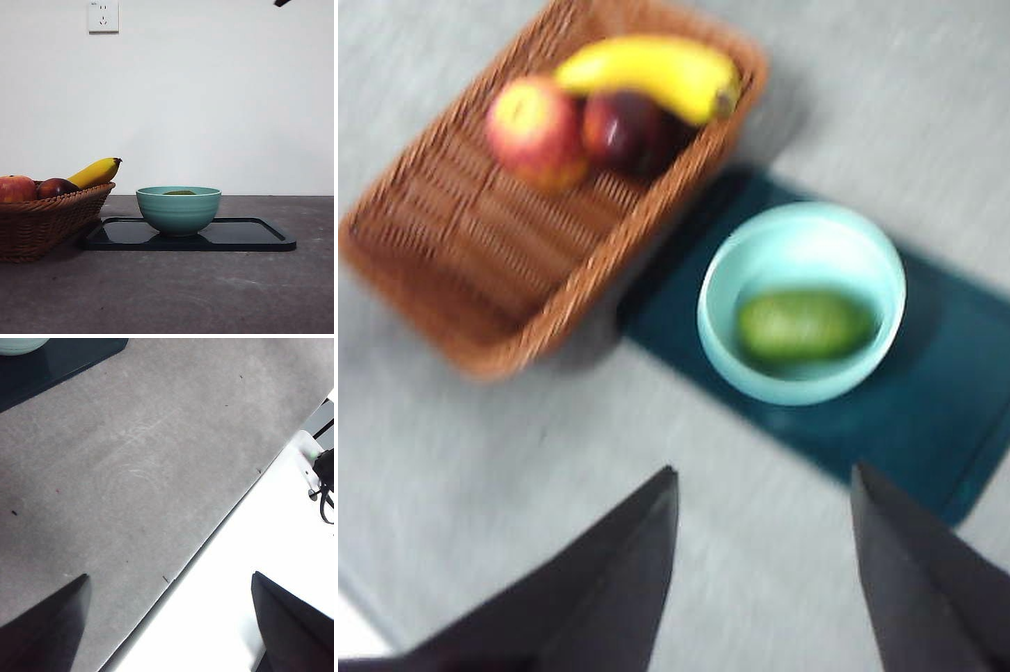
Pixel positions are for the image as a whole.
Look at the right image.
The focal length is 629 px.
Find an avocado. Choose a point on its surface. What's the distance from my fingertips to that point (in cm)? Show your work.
Where the fingertips would meet: at (767, 485), depth: about 12.3 cm
Avocado: at (803, 325), depth: about 36.6 cm
Forward = object depth - fingertip depth = 36.6 - 12.3 = 24.3 cm
Right of the fingertips: about 2.3 cm
Down from the fingertips: about -3.5 cm
Straight-line distance = sqrt(forward^2 + right^2 + down^2) = sqrt(24.3^2 + 2.3^2 + (-3.5)^2) = 24.7 cm
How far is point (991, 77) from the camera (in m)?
0.46
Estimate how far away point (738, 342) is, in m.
0.39
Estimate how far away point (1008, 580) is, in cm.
8.0
